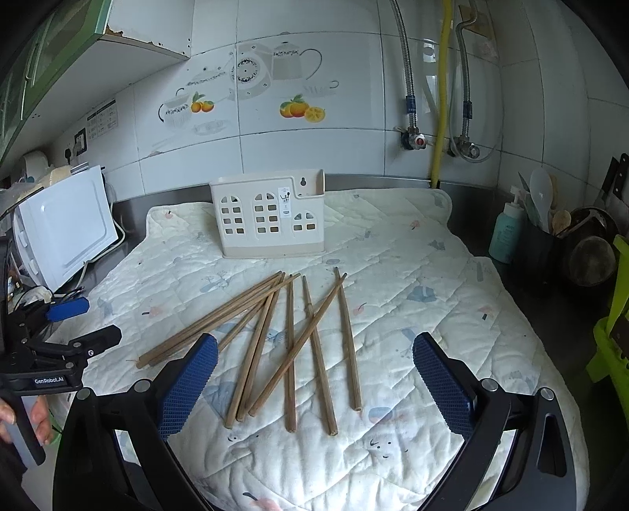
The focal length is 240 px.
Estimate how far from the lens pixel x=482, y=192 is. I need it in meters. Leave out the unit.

0.48

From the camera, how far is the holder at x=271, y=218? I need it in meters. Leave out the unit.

0.39

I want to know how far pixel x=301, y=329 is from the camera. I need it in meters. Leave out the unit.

0.28

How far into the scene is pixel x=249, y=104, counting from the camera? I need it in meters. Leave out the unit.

0.45

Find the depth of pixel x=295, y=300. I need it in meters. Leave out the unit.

0.32

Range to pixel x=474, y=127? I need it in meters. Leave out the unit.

0.42

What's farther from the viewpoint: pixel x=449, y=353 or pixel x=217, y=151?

pixel x=217, y=151

